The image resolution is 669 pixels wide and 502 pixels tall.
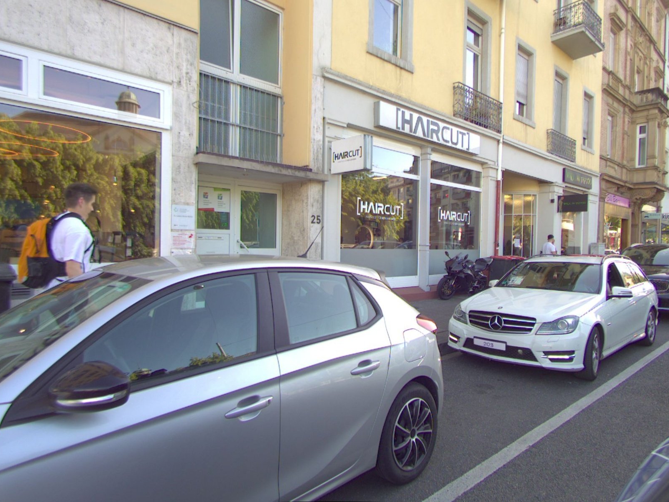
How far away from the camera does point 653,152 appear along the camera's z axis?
20.7m

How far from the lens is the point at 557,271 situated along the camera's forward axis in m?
7.69

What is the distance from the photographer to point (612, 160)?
18879 mm

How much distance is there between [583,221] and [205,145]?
1667cm

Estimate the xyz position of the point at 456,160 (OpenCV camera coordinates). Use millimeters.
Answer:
(3279, -2347, 11167)

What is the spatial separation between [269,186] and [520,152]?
8820mm

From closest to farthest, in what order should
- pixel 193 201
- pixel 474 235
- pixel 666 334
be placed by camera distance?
pixel 193 201
pixel 666 334
pixel 474 235

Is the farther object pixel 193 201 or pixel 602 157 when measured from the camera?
pixel 602 157

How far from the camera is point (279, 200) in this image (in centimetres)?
829

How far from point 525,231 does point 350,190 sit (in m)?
7.66

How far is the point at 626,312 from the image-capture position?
223 inches

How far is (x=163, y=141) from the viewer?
5.97m

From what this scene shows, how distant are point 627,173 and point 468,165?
550 inches

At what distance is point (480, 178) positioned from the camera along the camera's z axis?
12238 mm

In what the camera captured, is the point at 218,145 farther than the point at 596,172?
No

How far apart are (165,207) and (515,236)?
1537cm

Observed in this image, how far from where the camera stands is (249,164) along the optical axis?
6606mm

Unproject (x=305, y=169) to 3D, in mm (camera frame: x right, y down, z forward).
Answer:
(-522, -1399, 7341)

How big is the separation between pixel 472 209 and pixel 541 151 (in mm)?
3902

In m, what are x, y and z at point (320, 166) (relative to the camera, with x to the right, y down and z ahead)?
(-0.28, -1.53, 7.80)

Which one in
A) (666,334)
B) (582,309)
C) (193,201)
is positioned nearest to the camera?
(582,309)

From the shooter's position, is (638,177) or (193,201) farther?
(638,177)

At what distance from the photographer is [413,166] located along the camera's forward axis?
32.5 ft
